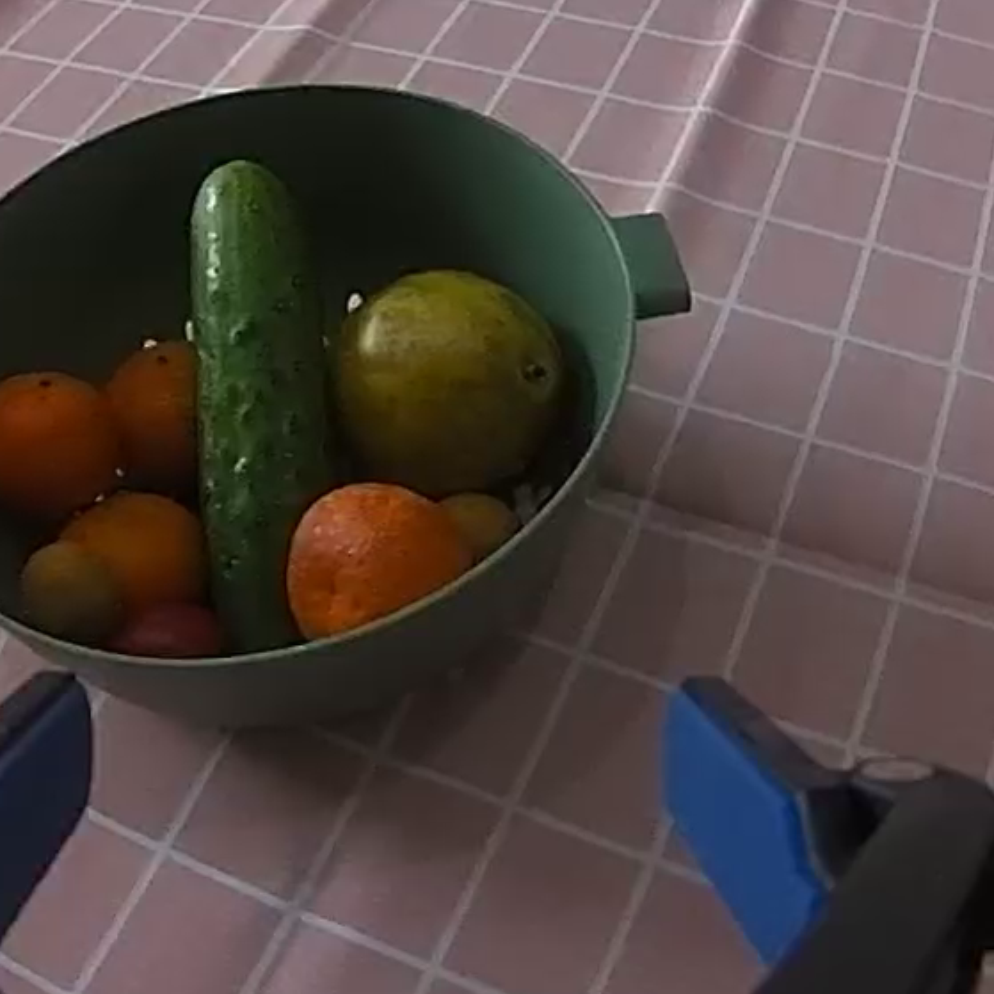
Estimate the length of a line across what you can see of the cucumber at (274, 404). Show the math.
Physical size ≈ 3.4 cm
Edge pixels: (198, 408), (326, 402)
Apparent size = √((326 − 198)² + (408 − 402)²) = 128 px
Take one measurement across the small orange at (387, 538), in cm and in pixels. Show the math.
Physical size ≈ 4.2 cm
Edge pixels: (287, 589), (445, 510)
Apparent size = √((445 − 287)² + (589 − 510)²) = 177 px
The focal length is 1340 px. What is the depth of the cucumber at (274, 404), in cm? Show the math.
Depth = focal length × physical size ÷ apparent size = 1340 × 3.4 ÷ 128 = 35.6 cm
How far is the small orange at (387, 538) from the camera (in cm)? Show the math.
Depth = focal length × physical size ÷ apparent size = 1340 × 4.2 ÷ 177 = 31.8 cm
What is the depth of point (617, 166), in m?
0.484
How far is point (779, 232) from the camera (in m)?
0.450
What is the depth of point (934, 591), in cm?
35.2
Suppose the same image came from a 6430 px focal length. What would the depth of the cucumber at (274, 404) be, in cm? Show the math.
Depth = focal length × physical size ÷ apparent size = 6430 × 3.4 ÷ 128 = 170.8 cm
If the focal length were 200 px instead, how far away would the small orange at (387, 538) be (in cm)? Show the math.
Depth = focal length × physical size ÷ apparent size = 200 × 4.2 ÷ 177 = 4.7 cm
